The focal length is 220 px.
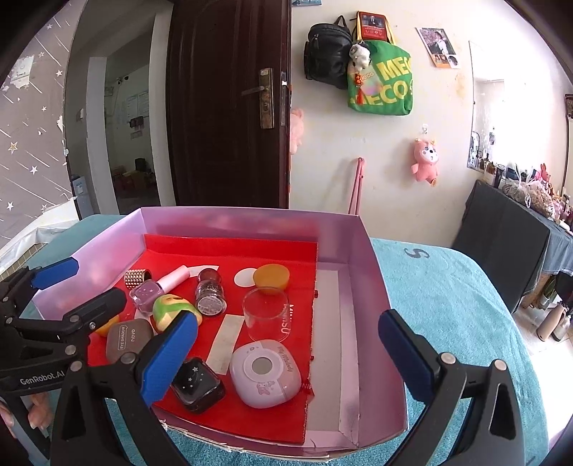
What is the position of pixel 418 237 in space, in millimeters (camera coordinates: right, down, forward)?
(832, -74, 1209)

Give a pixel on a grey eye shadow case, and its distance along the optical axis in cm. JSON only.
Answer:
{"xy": [129, 339], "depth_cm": 14.2}

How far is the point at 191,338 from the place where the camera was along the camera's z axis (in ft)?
0.32

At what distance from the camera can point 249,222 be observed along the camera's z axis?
0.26 metres

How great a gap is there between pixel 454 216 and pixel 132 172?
4.88m

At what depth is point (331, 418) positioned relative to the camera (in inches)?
4.66

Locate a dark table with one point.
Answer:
(501, 244)

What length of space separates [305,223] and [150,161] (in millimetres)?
4409

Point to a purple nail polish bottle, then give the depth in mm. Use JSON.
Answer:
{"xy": [149, 292], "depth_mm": 195}

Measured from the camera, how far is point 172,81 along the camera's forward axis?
0.87 meters

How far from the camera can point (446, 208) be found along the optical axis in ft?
3.52

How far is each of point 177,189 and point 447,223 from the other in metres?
1.74

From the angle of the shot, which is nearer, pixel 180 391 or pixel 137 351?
pixel 180 391

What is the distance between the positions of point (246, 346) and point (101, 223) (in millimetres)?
535

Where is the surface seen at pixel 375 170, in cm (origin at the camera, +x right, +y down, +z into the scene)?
(47.9, -42.4, 106.8)

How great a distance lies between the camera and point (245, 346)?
0.488ft

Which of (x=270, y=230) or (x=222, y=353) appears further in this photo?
(x=270, y=230)

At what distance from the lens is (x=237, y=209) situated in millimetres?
258

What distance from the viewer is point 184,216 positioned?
0.893ft

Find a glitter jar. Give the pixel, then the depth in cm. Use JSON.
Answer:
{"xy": [210, 292], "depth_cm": 19.1}

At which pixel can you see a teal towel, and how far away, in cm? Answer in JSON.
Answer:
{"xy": [448, 305], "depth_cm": 20.3}

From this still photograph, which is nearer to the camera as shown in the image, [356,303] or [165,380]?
[165,380]

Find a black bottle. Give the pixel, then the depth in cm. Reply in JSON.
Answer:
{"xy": [199, 384], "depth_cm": 12.0}
